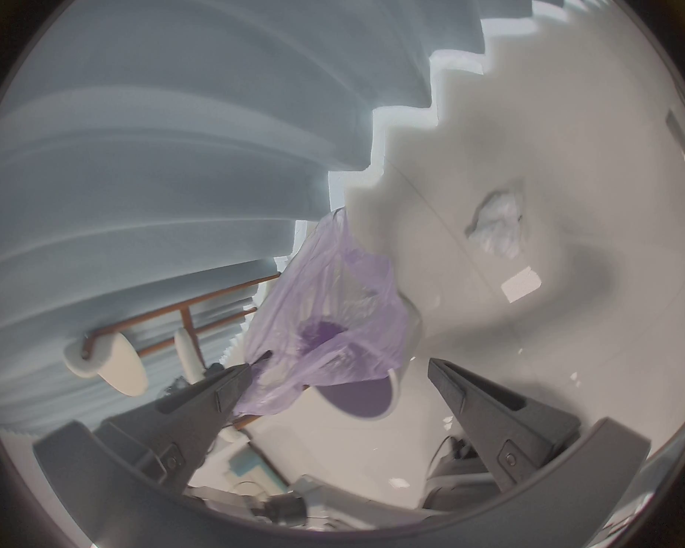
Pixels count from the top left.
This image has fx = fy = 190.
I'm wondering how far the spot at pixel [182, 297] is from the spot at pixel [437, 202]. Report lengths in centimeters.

about 72.9cm

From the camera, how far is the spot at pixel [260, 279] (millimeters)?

about 697mm

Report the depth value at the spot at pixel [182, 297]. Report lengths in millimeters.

about 473mm

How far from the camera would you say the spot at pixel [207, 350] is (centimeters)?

about 98.3cm

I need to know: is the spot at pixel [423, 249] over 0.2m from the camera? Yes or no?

yes

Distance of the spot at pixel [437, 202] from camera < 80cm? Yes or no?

yes

